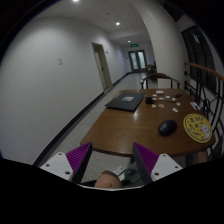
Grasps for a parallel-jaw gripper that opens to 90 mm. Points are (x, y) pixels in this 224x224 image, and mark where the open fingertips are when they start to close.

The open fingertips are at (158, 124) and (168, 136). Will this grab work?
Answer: Yes

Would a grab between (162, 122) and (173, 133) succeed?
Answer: Yes

